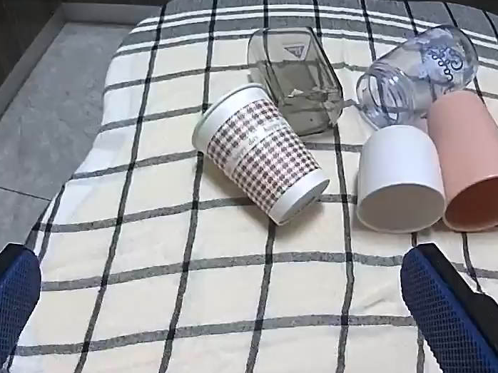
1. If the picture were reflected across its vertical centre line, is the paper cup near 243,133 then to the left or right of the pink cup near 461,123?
Right
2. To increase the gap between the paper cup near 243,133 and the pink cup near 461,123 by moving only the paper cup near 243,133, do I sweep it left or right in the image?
Left
